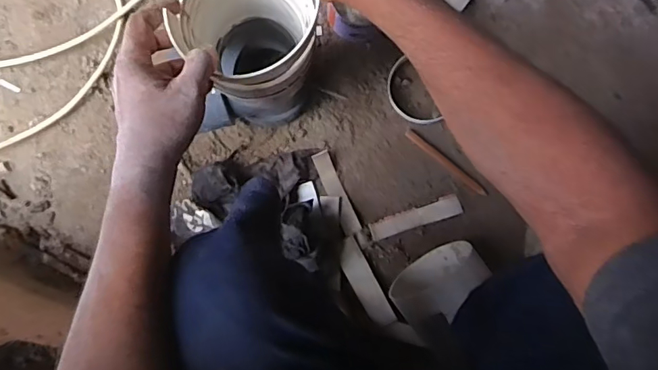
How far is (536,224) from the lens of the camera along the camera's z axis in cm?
34.1

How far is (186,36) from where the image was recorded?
492mm

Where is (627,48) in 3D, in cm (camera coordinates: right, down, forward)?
(49.4, -22.5, 81.0)

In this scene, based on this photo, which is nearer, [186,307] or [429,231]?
[186,307]

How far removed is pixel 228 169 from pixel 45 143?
0.31 metres

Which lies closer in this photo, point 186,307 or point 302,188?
point 186,307

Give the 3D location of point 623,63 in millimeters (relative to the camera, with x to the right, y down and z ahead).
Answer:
(482, -200, 804)

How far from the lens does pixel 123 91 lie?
1.284 feet

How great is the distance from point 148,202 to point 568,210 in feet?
0.96

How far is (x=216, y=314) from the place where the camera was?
342 millimetres

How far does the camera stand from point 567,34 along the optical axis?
802 mm

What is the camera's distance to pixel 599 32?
2.653ft

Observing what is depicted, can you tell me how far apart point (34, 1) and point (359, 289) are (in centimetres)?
68.9

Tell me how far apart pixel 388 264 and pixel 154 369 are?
1.639ft

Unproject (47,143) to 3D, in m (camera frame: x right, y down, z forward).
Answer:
(-0.446, -0.066, 0.778)

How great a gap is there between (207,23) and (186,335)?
0.34 metres

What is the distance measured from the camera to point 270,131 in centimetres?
78.7

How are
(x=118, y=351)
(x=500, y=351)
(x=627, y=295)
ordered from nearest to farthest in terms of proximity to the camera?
(x=627, y=295)
(x=118, y=351)
(x=500, y=351)

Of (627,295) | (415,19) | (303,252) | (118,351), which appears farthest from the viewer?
(303,252)

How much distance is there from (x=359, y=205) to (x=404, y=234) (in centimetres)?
8.6

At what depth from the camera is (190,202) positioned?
2.298 feet

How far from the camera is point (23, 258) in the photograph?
772mm

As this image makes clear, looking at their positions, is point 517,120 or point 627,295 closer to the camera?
point 627,295
